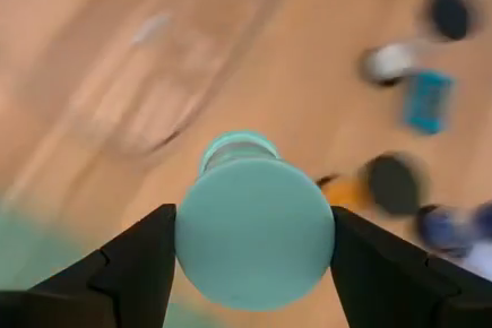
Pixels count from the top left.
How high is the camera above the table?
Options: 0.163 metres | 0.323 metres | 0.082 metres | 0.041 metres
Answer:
0.323 metres
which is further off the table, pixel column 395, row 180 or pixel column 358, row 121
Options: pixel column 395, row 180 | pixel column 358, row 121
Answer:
pixel column 395, row 180
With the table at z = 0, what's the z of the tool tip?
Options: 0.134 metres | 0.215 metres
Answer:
0.215 metres
